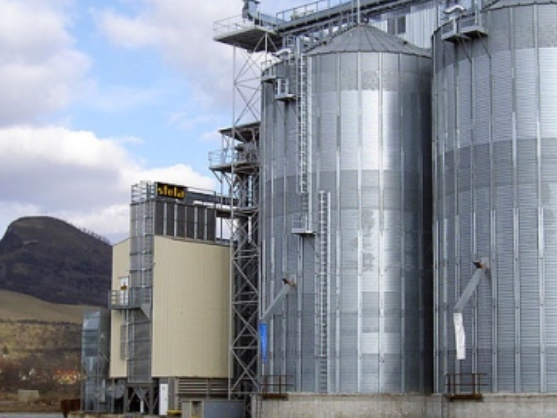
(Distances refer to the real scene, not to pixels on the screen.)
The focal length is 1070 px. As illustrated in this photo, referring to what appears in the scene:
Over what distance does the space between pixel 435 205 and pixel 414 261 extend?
563cm

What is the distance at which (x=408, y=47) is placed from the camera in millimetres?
70051

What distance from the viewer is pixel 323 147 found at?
67705 millimetres

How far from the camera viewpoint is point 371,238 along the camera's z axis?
2575 inches

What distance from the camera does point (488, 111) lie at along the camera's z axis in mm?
57545

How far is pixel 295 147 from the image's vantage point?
69856 mm

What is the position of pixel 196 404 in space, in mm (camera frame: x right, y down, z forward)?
(-5521, 13227, 71728)

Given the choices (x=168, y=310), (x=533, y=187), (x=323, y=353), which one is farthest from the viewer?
(x=168, y=310)

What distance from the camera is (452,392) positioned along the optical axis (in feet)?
186

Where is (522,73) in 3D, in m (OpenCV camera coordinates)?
(12.95, -7.21, 56.81)

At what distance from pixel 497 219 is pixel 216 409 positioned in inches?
1043

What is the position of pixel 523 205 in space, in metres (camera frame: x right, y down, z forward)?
(12.72, -0.16, 55.23)

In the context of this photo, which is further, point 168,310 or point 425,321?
point 168,310

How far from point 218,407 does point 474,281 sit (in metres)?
24.2

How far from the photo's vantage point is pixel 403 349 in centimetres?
6441

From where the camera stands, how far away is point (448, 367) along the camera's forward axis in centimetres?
5763

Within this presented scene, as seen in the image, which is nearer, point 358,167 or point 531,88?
point 531,88

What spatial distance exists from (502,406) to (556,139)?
14.0 m

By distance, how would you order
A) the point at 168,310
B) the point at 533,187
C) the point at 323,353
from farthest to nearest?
the point at 168,310
the point at 323,353
the point at 533,187

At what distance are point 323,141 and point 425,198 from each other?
24.2 feet

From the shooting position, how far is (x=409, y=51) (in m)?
68.8

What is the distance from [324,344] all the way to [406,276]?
6.52 meters

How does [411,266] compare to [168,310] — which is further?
[168,310]
